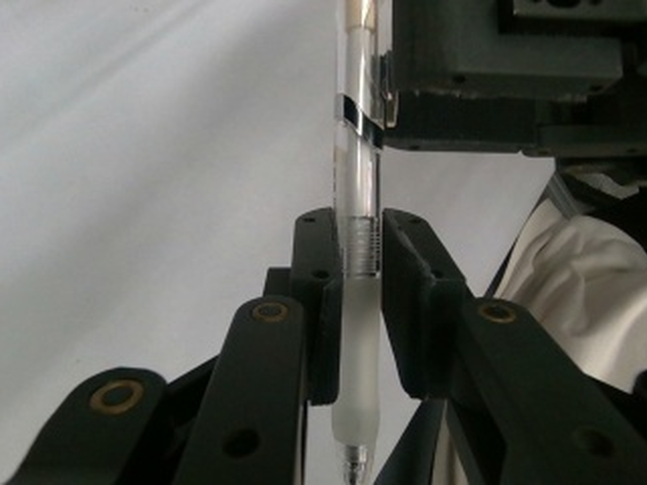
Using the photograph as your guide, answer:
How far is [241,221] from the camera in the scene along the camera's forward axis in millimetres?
190

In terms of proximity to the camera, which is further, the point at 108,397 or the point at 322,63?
the point at 322,63

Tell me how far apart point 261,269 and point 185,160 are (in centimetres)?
5.6

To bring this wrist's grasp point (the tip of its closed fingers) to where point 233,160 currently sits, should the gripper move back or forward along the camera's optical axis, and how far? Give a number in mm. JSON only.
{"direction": "forward", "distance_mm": 78}

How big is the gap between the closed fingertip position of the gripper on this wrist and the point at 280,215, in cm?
9.3

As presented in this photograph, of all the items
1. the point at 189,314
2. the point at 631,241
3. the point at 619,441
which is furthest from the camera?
the point at 631,241

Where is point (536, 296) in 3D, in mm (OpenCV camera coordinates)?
(146, 37, 297)

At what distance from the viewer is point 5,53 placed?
15.4cm

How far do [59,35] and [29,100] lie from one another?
28 mm

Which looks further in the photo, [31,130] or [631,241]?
[631,241]

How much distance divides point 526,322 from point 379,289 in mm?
33

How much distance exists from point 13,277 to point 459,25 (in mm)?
157

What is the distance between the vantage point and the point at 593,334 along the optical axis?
264mm

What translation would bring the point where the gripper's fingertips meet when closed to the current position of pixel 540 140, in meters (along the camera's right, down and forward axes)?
(0.052, -0.032, 0.014)

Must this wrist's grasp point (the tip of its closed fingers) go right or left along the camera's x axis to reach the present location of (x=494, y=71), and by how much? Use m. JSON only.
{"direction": "right", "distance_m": 0.021}

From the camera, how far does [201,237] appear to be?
180 mm

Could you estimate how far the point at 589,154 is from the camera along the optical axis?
13.0 centimetres

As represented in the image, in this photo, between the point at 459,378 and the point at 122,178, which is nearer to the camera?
the point at 459,378

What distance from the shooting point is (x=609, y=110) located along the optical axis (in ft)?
0.407

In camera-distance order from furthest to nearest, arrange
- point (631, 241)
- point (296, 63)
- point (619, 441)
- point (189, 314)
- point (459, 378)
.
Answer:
point (631, 241) → point (296, 63) → point (189, 314) → point (459, 378) → point (619, 441)

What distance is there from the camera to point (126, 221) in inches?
6.60

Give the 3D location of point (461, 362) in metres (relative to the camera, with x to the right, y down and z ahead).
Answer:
(0.024, 0.021, 0.076)

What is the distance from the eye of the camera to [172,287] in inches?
6.84

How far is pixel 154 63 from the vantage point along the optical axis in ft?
0.582

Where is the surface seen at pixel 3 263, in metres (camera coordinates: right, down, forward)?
(-0.108, 0.007, 0.148)

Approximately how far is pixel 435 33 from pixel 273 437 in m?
0.074

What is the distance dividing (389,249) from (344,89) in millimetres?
37
